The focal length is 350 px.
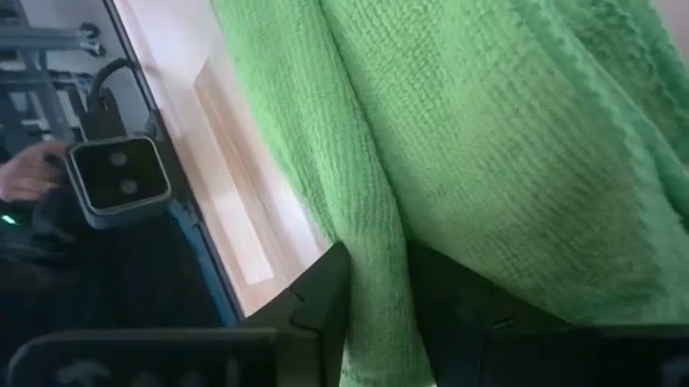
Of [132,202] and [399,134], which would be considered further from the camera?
[132,202]

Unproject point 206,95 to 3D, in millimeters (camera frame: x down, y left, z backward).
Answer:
(-48, 67, -165)

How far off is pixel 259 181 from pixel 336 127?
0.210 feet

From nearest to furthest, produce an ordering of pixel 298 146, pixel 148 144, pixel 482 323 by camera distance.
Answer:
pixel 482 323
pixel 298 146
pixel 148 144

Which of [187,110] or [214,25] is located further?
[187,110]

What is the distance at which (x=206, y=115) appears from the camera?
17.0 centimetres

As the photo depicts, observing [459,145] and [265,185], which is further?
[265,185]

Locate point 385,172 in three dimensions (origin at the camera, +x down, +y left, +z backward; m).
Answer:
(-0.007, -0.011, -0.100)

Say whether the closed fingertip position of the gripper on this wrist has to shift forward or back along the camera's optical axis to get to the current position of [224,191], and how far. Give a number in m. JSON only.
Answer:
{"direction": "forward", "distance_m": 0.068}

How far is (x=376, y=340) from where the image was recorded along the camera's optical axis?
9.3cm

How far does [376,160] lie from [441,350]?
5.1 cm

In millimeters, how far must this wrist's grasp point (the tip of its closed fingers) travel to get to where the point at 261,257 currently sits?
80

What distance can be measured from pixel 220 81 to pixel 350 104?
0.082 m

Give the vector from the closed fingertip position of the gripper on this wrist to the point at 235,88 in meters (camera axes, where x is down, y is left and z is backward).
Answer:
(-0.064, 0.058, -0.037)

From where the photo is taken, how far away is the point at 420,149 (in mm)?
90

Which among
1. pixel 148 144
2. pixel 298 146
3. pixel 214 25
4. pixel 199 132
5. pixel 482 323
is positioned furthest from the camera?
pixel 148 144

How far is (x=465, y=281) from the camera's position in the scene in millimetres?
77

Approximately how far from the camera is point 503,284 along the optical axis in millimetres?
84

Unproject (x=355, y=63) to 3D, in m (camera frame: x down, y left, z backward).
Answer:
(-0.037, -0.003, -0.098)

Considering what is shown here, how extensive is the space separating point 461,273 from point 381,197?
30 millimetres

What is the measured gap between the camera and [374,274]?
0.094 m

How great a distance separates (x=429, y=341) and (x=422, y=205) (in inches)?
1.37

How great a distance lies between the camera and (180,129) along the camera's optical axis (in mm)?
195

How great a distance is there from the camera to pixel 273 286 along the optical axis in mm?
168

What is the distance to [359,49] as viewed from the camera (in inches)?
3.80

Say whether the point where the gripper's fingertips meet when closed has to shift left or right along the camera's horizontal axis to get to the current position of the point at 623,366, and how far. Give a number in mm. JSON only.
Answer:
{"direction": "right", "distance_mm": 18}

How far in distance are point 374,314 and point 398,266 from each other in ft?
0.048
